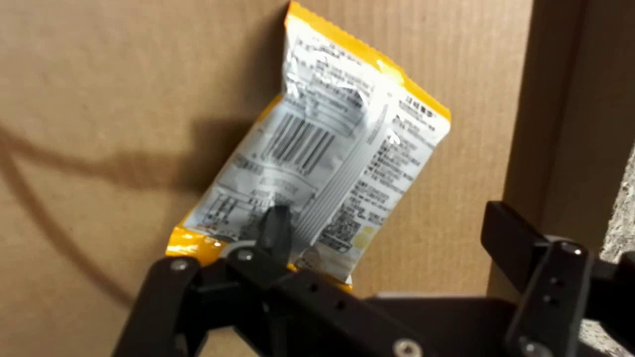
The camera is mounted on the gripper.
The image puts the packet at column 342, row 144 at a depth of 0.139m.
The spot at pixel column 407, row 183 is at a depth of 0.156m.
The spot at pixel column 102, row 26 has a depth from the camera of 0.114m.
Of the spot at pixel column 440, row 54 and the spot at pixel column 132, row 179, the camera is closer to the spot at pixel column 132, row 179.
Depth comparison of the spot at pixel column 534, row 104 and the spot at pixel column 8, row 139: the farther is the spot at pixel column 534, row 104.
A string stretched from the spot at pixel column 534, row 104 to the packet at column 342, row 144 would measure 0.133m.
